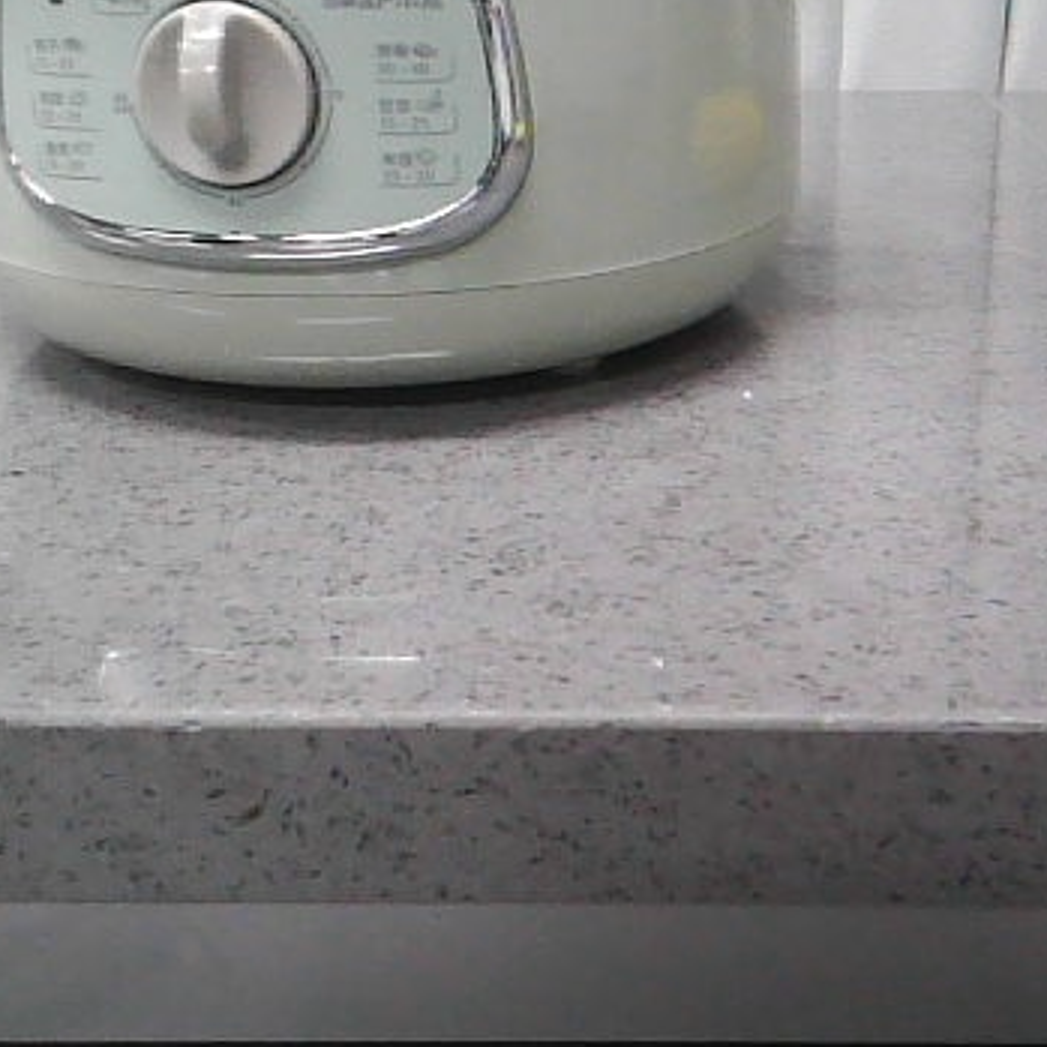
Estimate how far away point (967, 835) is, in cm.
25.9
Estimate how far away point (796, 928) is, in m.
0.29
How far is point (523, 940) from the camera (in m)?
0.29
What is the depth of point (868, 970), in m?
0.30
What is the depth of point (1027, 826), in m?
0.26
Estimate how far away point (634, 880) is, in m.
0.26
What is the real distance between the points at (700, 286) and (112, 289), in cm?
14.5
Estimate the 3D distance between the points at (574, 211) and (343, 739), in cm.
15.1
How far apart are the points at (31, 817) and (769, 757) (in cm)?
13.0
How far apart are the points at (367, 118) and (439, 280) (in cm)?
4.1
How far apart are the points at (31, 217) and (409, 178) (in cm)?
10.2
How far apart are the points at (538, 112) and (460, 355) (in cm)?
6.0
